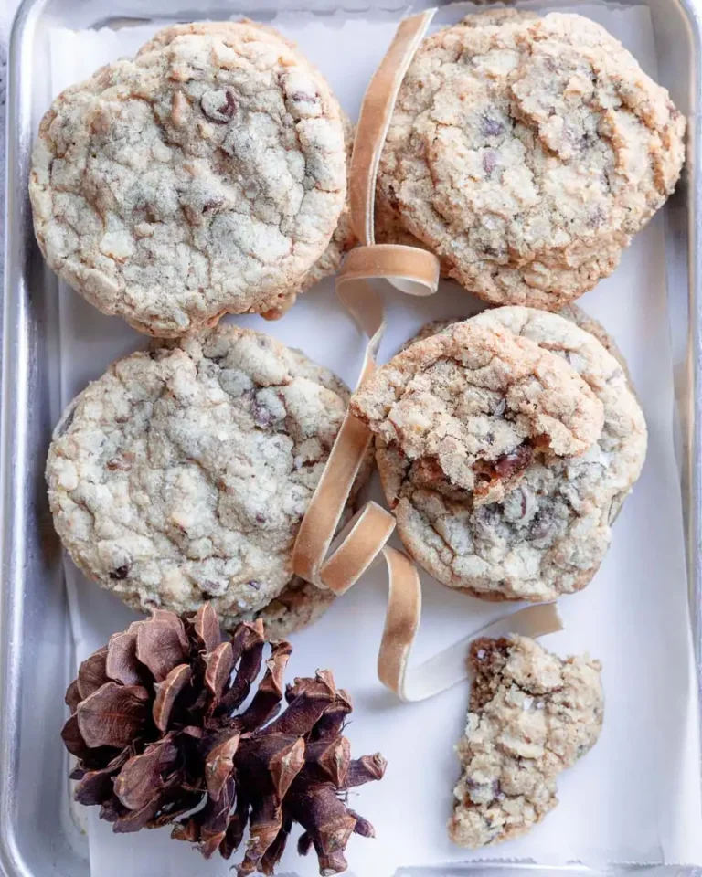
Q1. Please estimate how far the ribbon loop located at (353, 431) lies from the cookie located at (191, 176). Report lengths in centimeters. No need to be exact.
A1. The cookie located at (191, 176) lies at a distance from the ribbon loop located at (353, 431) of about 9 cm.

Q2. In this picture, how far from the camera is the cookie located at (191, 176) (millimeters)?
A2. The distance between the lens and the cookie located at (191, 176) is 422 mm.

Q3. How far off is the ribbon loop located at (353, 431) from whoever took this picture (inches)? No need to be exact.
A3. The z-distance from the camera to the ribbon loop located at (353, 431) is 17 in.

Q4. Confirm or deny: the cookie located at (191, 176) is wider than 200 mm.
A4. no

